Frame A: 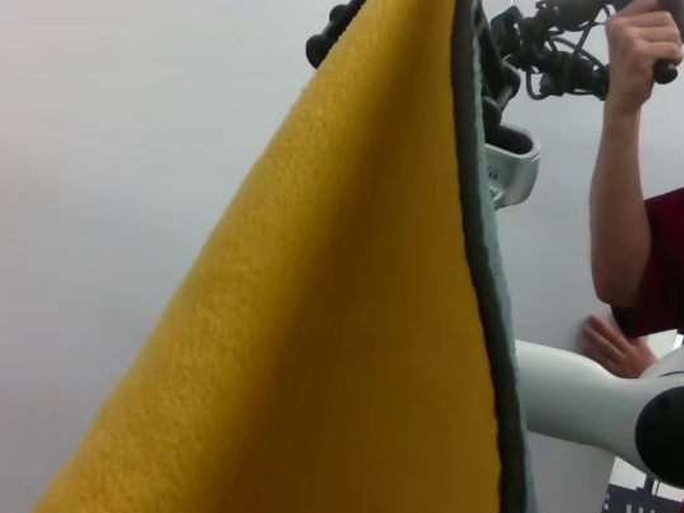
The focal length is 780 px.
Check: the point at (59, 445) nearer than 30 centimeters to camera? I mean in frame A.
No
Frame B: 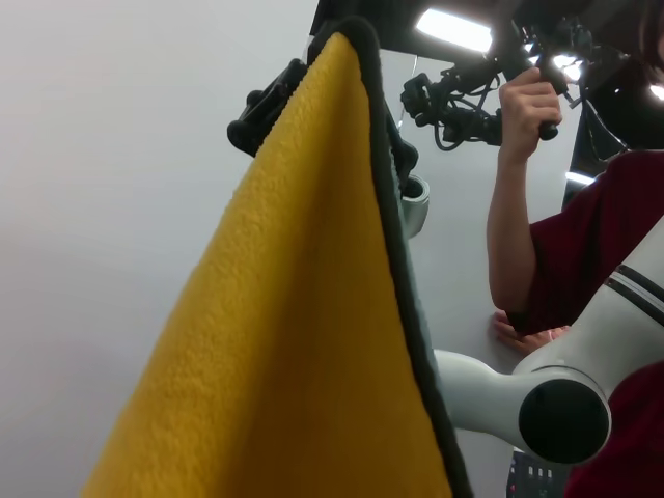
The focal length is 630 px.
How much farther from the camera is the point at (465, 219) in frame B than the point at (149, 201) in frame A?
52.0 centimeters
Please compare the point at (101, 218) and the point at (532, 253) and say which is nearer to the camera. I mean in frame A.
The point at (101, 218)
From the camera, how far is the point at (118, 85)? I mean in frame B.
Around 73.4 centimeters
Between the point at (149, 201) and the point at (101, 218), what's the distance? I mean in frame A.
Around 4.5 centimeters
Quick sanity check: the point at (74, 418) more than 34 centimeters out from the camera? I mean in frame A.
Yes
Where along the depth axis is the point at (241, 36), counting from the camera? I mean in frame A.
Around 75.9 centimeters
